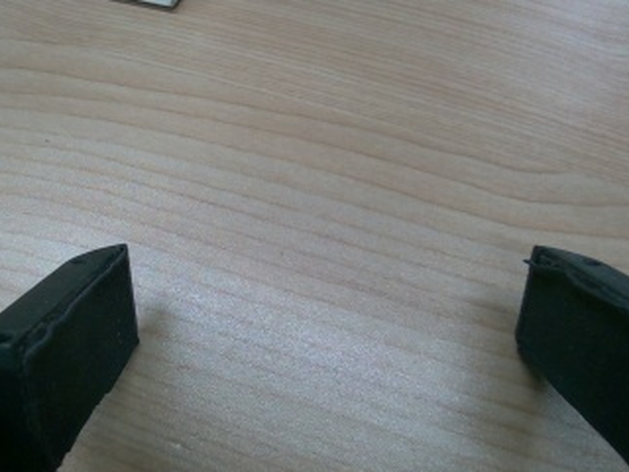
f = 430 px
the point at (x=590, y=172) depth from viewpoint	12.6 centimetres
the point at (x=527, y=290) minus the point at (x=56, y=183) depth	-3.0 centimetres
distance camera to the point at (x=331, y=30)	14.6 centimetres
